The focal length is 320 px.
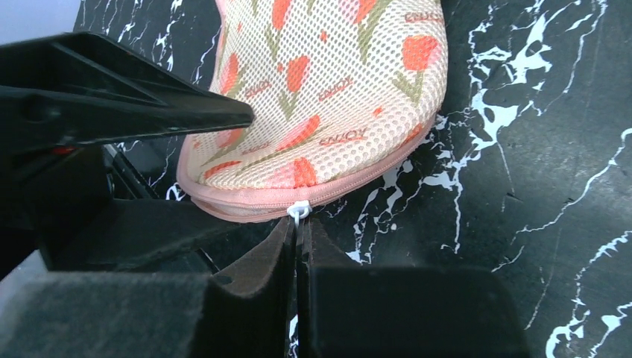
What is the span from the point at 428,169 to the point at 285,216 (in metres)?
0.123

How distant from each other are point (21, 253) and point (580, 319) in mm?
273

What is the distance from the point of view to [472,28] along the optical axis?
20.3 cm

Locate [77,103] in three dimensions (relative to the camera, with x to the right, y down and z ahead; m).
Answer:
(-0.078, -0.026, 0.104)

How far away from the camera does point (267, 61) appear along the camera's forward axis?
0.210 metres

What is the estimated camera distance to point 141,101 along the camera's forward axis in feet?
0.428

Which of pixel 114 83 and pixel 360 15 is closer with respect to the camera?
pixel 114 83

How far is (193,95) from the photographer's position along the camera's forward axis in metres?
0.145

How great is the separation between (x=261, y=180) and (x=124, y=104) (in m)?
0.058

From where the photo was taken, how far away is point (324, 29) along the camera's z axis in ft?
0.599

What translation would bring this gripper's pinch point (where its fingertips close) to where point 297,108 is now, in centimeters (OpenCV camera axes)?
(-0.3, -6.0, 3.7)

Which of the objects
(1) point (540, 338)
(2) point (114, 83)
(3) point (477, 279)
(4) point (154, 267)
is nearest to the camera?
(3) point (477, 279)

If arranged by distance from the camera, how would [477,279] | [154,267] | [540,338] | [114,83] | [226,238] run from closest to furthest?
[477,279], [114,83], [154,267], [540,338], [226,238]

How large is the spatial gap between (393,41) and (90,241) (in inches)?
6.89

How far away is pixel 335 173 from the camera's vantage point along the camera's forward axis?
5.22 inches

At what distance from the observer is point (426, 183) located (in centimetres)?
21.7

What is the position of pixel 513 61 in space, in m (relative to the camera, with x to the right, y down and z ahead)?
(0.118, -0.072, 0.191)

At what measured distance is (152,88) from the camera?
0.143m

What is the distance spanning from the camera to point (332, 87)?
175 millimetres

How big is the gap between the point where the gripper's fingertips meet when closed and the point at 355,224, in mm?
103

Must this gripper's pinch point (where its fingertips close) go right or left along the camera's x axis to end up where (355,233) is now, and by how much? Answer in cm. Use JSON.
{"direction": "right", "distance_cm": 3.7}

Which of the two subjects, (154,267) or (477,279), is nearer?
(477,279)

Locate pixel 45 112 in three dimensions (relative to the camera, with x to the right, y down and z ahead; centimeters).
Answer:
(-8.5, -2.2, 10.0)

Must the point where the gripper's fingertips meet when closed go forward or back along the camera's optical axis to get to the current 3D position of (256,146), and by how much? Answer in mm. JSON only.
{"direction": "forward", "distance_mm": 39}

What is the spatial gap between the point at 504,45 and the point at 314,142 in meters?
0.139

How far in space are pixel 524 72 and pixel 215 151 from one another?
0.632 ft
